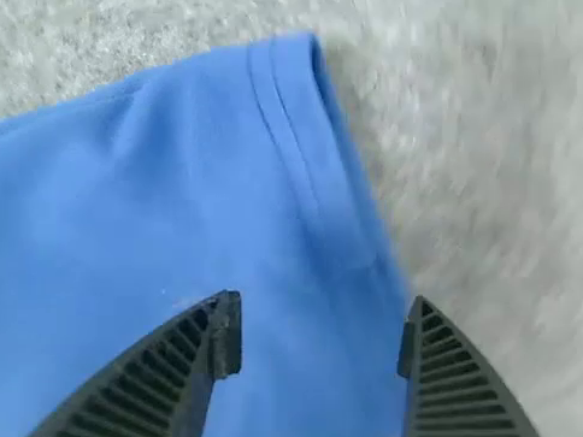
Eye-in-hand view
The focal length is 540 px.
Estimate how far the blue shirt seen at <113, 207> lies from the point at <540, 311> in the physical scene. (in centimetres) Roughly is fine. Tell me briefly.
I'd say 17 cm.
Camera distance of the point at <540, 311>, in centimetres? Roughly is fine. Tell me briefly.
I'd estimate 23 cm.
Say the depth of the point at <461, 22>. (in centimetres) Roughly is fine. Tell me briefly.
21 cm.
how far away is the blue shirt seen at <113, 207> from the camera in this shot
(in centimetres) Roughly is fine. Tell me briefly.
Roughly 18 cm.
